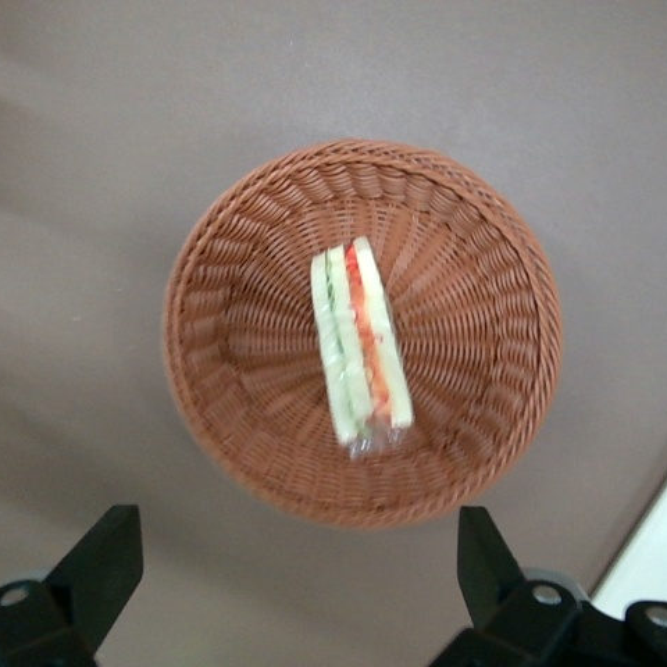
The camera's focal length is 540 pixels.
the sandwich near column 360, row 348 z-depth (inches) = 14.3
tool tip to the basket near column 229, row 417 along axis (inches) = 10.7
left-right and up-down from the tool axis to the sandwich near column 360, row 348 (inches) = 1.0 right, 0.5 up
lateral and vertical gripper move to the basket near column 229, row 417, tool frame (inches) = 3.1 left, 2.2 down
